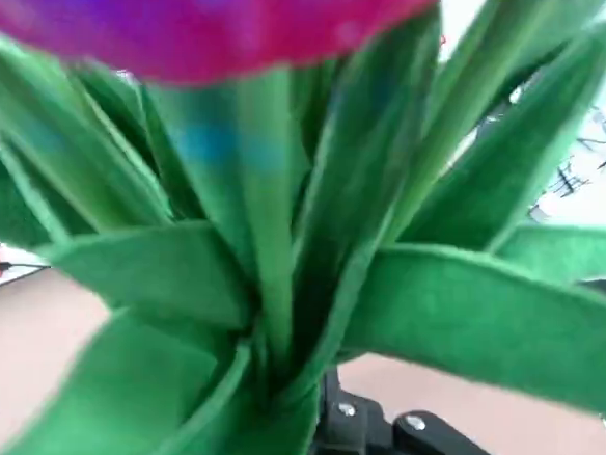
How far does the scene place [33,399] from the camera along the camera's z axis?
615 mm

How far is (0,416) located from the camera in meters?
0.605

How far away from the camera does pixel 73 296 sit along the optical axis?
67.5cm

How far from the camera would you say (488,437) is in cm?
63.6

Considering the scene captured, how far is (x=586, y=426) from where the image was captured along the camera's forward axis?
0.653 metres

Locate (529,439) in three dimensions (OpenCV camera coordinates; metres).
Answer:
(0.374, 0.351, 0.639)

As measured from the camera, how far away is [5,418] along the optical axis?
60.4cm

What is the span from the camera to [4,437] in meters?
0.595

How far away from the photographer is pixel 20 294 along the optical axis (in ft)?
2.201

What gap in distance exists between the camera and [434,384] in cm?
66.1
